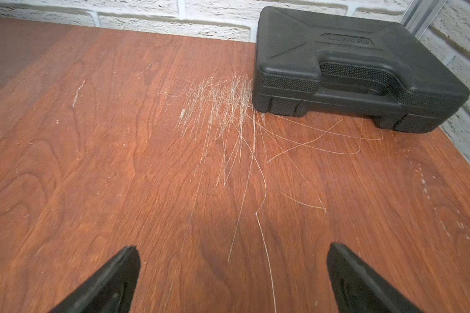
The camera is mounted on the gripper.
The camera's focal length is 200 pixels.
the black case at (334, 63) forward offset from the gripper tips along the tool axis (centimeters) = 20.8
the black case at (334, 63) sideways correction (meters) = 0.123 to the right
